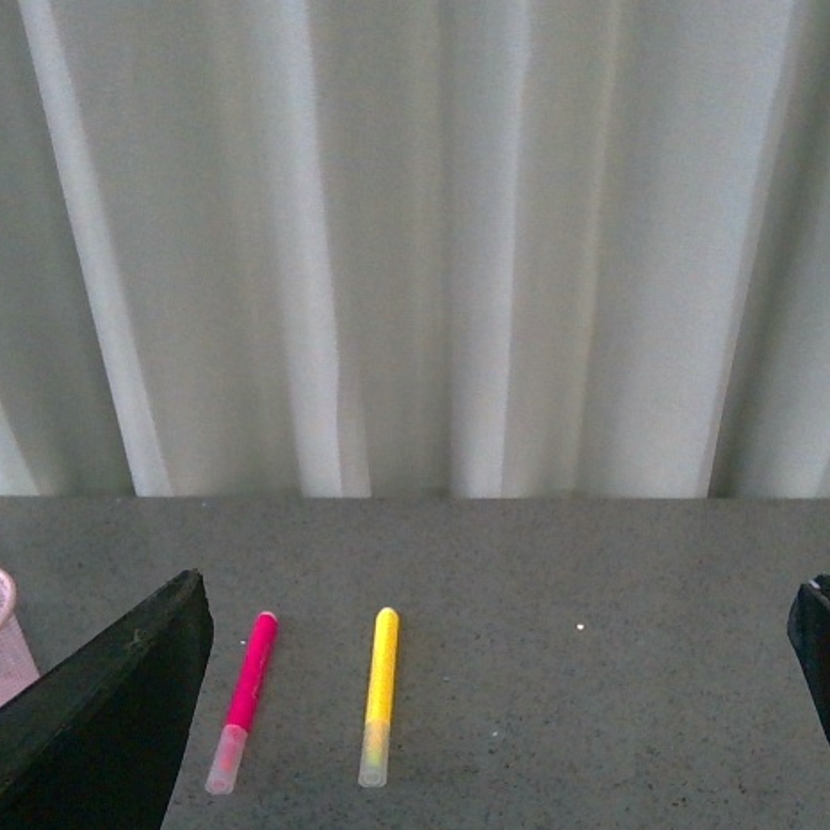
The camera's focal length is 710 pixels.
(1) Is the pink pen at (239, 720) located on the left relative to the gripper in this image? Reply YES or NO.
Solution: YES
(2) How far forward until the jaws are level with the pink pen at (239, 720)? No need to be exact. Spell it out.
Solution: twenty-one centimetres
